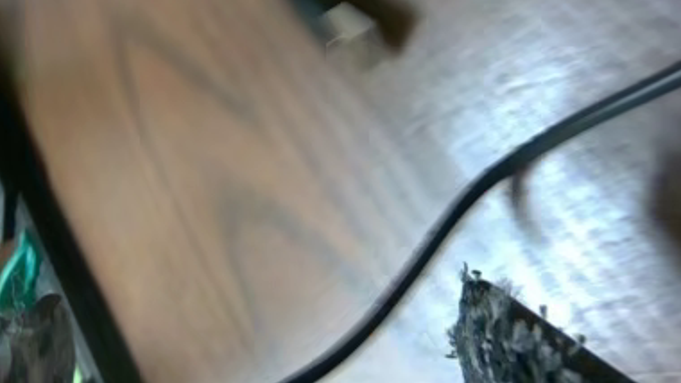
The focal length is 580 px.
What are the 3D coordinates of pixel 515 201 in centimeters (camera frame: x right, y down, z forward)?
(3.4, 0.2, 12.5)

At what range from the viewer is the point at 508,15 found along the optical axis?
11.4 cm

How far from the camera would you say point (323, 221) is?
0.554ft

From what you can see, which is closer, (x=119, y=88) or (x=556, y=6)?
(x=556, y=6)

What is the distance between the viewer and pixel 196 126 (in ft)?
0.675

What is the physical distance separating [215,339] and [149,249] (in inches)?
2.21

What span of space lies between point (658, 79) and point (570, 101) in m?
0.014

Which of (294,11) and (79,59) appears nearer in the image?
(294,11)

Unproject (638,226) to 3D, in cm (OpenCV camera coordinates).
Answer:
(5.0, 0.6, 11.0)

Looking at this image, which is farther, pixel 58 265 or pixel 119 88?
pixel 58 265

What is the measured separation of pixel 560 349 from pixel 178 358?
22.6 cm

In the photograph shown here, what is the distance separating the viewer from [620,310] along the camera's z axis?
116mm

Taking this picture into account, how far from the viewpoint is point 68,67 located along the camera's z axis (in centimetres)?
28.3

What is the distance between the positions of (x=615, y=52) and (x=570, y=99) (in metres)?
0.011

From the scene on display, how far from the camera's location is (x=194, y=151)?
211mm

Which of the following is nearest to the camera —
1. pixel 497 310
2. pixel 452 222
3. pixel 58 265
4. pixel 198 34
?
pixel 497 310

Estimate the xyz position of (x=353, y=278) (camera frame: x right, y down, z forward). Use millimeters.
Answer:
(3, 24, 166)

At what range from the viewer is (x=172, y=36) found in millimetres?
201

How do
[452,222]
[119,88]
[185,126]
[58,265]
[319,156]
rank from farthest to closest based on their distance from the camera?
[58,265]
[119,88]
[185,126]
[319,156]
[452,222]

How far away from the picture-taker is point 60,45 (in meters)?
0.287

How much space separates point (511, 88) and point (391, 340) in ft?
0.252

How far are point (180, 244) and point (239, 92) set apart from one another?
8.7 centimetres

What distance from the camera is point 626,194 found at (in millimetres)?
109
